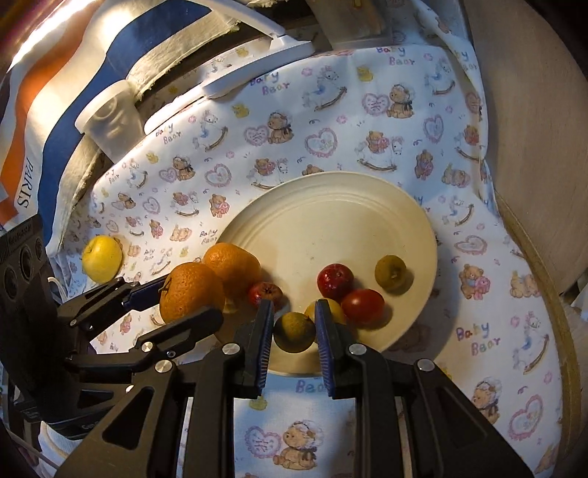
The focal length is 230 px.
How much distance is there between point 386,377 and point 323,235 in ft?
0.499

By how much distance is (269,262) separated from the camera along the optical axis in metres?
0.208

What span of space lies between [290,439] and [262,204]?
221mm

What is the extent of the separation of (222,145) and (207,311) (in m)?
0.192

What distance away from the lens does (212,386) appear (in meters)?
0.059

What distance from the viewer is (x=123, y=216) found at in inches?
12.24

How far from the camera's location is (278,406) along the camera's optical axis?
12.8 centimetres

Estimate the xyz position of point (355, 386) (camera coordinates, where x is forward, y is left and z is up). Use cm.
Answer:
(6.7, -2.1, -4.8)

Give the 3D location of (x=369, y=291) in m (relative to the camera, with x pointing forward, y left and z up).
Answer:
(0.139, -0.048, -0.028)

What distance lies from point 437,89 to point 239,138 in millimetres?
226

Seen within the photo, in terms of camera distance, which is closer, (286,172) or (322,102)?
(322,102)

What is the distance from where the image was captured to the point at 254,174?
0.260 m

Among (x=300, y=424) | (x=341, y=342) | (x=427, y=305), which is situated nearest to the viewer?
(x=341, y=342)

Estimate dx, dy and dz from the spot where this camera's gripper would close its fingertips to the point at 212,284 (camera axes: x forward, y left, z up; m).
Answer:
(0.007, 0.053, 0.013)

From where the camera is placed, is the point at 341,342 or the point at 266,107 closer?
the point at 341,342

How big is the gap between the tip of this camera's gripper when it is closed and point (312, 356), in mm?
35

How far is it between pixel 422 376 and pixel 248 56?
375 millimetres

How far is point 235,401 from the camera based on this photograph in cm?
13.8

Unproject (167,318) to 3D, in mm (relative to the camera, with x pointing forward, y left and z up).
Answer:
(122, 81, -45)

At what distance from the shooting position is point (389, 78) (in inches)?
6.34

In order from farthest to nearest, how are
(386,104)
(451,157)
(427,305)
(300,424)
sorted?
1. (451,157)
2. (386,104)
3. (427,305)
4. (300,424)

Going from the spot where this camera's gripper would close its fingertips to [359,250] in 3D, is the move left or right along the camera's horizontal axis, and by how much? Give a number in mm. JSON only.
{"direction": "right", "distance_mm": 53}

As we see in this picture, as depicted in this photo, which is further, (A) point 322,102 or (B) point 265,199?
(B) point 265,199

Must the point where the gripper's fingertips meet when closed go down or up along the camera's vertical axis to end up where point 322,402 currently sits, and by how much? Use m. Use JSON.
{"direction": "down", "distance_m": 0.064}

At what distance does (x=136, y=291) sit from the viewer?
5.29 inches

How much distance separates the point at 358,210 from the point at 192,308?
0.162m

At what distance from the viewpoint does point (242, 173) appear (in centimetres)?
26.0
